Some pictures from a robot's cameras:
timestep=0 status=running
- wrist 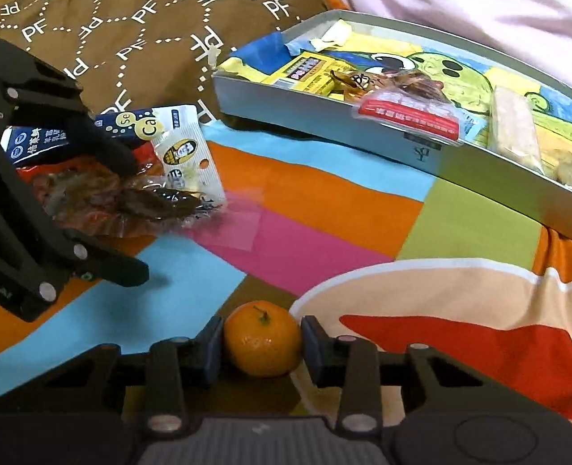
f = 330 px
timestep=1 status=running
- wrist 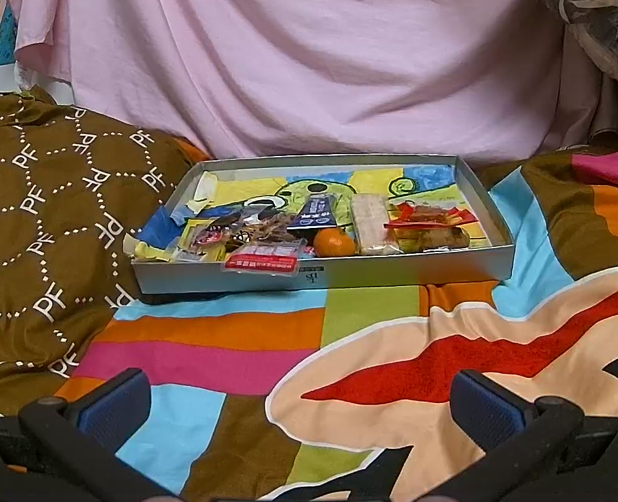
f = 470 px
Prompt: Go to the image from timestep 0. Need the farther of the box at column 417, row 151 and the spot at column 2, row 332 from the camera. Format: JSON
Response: {"result": "box at column 417, row 151"}

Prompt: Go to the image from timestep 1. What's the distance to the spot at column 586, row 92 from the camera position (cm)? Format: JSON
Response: {"result_cm": 57.3}

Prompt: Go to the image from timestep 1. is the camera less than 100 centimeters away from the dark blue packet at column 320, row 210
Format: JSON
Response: {"result": true}

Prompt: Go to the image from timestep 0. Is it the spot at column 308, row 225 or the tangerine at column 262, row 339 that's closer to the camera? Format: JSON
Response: {"result": "tangerine at column 262, row 339"}

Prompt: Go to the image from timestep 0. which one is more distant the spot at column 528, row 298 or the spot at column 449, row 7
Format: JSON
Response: {"result": "spot at column 449, row 7"}

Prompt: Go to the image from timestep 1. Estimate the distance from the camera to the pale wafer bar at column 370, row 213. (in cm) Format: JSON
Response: {"result_cm": 46.6}

